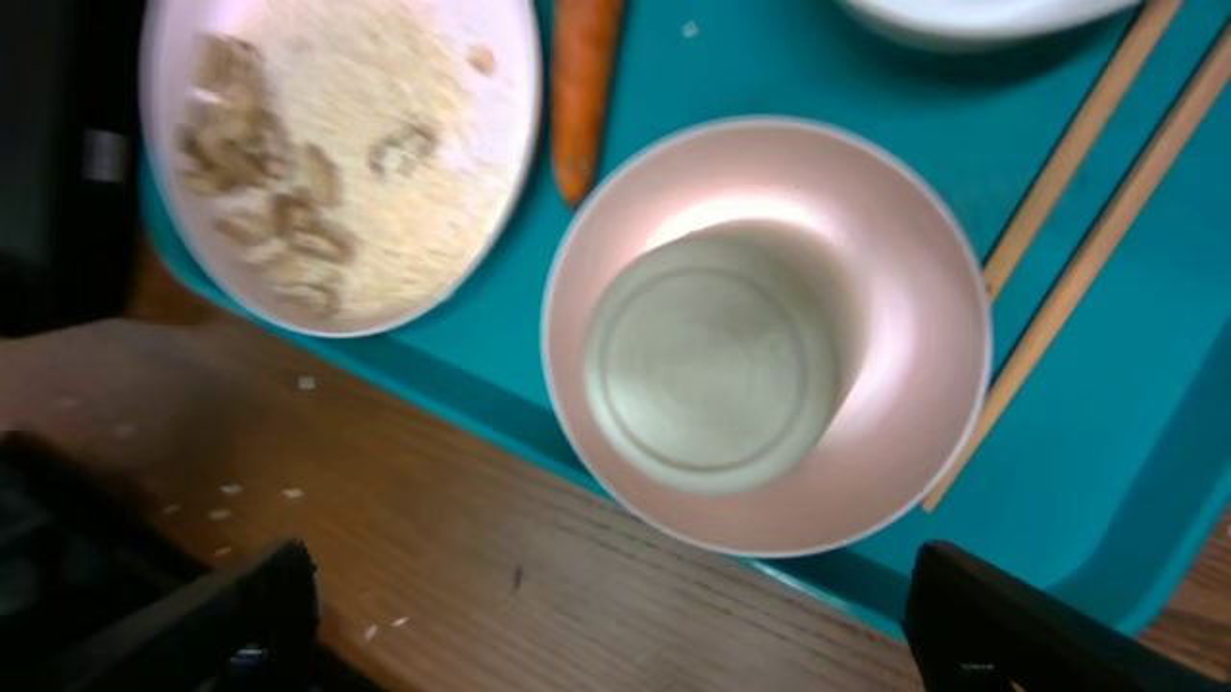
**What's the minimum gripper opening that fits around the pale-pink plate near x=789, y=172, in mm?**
119 millimetres

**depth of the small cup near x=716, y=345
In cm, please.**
13.4 centimetres

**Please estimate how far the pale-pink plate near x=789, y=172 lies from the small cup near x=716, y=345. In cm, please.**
6.9 centimetres

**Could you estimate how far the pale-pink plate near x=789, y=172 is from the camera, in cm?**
17.4 centimetres

